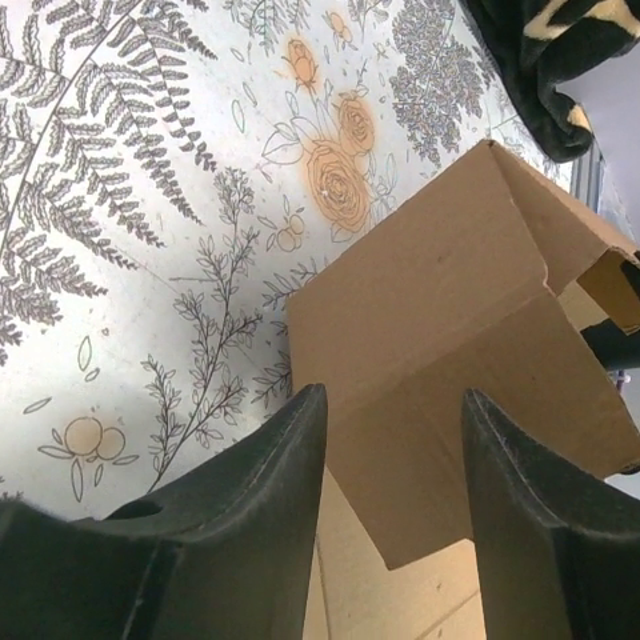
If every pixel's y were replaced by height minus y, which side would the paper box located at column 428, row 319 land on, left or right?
right
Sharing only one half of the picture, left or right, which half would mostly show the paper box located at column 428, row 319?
right
